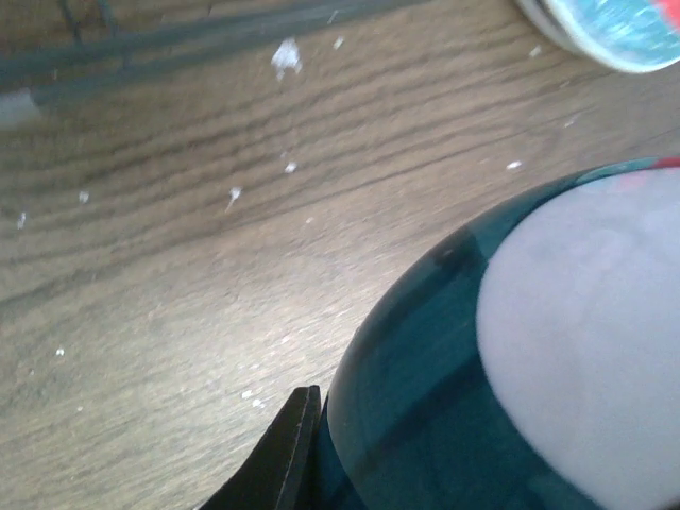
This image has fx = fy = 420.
**Question:** Along the viewing direction, how far away is the bowl near 510,362 in metres? Answer in a sentence.
**Answer:** From the lens, the bowl near 510,362 is about 0.056 meters away.

**Question:** What's the z-distance of the surface at 441,133 from the camera in metres? Answer in a sentence.
**Answer:** The camera sees the surface at 441,133 at a depth of 0.261 meters.

**Question:** Let me know whether the surface at 292,210 is farther from the camera than 0.18 meters. (Y/N)
**Answer:** Y.

